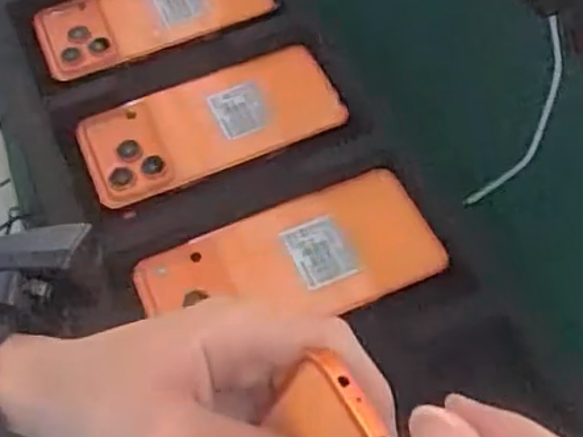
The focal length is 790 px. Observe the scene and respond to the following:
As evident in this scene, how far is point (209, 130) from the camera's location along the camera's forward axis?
49.1cm

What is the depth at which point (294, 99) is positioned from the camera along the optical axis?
1.643ft

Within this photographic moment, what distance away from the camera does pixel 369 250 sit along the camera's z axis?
442 millimetres

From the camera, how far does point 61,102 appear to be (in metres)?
0.496

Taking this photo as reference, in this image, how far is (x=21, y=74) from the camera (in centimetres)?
52.6

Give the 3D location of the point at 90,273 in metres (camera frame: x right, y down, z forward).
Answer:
(-0.088, 0.024, 0.338)

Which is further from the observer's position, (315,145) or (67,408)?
(315,145)

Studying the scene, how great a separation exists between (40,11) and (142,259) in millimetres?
222

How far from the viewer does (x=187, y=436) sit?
0.269 m

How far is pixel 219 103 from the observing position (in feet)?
1.634

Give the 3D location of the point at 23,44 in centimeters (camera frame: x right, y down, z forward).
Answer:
(-18.6, -12.1, 52.9)

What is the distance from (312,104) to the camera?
0.498 m

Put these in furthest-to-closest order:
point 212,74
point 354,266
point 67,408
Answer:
point 212,74
point 354,266
point 67,408

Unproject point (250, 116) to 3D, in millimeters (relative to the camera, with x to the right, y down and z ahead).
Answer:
(-26, -65, 496)

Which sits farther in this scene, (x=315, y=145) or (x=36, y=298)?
(x=315, y=145)

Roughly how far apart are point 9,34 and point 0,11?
1.8 centimetres

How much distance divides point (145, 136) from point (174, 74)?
55 mm

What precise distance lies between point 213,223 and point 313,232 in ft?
0.193

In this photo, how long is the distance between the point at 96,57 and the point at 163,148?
0.096m

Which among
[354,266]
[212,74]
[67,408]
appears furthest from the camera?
[212,74]

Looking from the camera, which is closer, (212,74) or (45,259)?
(45,259)

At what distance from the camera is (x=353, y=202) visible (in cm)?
45.7

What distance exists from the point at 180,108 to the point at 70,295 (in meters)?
0.199
